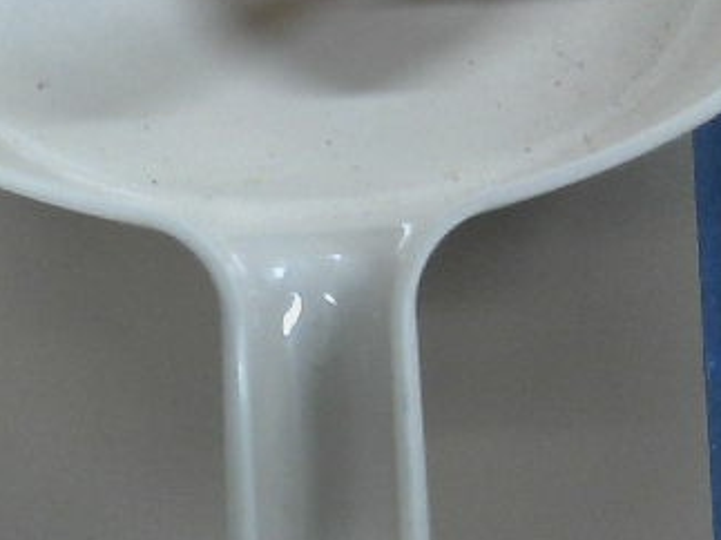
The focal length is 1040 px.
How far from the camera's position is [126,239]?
0.851ft

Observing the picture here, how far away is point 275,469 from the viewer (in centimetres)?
15.4

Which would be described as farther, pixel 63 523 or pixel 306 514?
pixel 63 523

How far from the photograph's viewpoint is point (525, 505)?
0.256 meters

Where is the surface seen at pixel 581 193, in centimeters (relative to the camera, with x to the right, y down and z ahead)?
(5.4, -1.9, 26.7)

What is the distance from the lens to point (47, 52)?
0.684 feet

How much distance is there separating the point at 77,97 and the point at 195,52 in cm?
2.6

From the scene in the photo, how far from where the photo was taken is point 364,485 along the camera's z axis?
0.510 feet

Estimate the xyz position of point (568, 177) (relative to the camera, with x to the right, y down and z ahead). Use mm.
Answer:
(31, -14, 163)

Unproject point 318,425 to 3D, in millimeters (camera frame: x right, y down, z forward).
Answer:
(-6, 24, 157)

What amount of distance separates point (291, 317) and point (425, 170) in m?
0.057

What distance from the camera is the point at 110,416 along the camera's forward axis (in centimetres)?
25.4

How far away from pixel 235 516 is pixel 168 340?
0.110 meters

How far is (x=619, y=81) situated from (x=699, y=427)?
0.319ft

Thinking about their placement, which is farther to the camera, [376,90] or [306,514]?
[376,90]

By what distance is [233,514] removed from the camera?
0.501 ft

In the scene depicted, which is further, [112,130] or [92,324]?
[92,324]

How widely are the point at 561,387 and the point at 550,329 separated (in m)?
0.014

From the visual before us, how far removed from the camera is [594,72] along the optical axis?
0.209 meters

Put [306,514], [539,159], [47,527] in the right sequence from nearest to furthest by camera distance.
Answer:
[306,514], [539,159], [47,527]

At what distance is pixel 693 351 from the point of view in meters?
0.263

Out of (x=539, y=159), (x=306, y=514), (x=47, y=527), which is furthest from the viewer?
(x=47, y=527)

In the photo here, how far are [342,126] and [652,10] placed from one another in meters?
0.064
